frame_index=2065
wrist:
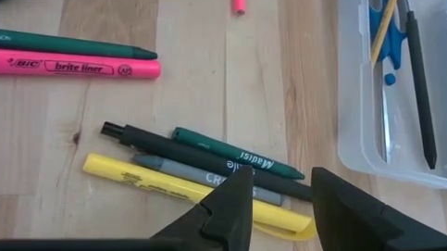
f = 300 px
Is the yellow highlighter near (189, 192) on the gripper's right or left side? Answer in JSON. {"value": "left"}
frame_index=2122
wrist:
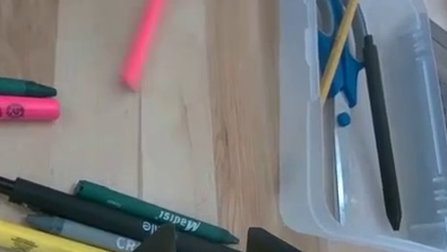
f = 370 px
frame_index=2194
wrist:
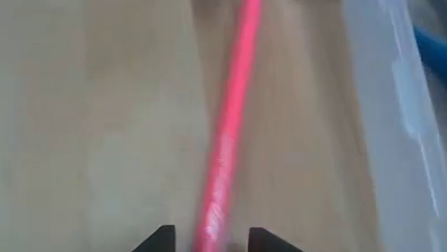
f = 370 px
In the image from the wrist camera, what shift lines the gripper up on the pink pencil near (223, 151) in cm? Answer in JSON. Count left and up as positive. {"left_cm": -0.5, "up_cm": 2.0}
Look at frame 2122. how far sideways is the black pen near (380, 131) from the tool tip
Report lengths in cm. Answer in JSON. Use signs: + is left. {"left_cm": -13.5}
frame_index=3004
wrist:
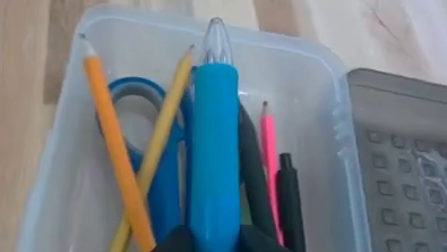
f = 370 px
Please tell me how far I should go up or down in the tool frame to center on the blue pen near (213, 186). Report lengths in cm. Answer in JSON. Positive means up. {"up_cm": 1.8}
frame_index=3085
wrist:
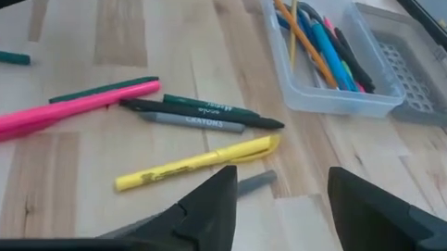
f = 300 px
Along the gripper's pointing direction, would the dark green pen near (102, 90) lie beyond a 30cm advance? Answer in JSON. {"value": false}
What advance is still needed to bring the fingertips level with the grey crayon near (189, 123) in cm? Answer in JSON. {"value_cm": 14.3}
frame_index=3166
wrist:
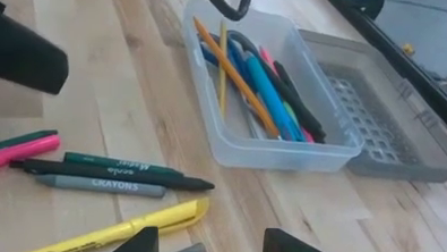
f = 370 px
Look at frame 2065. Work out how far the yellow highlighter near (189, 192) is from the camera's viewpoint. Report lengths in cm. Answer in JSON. {"value_cm": 15.2}
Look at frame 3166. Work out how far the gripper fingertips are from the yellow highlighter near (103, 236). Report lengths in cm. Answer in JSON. {"value_cm": 13.2}
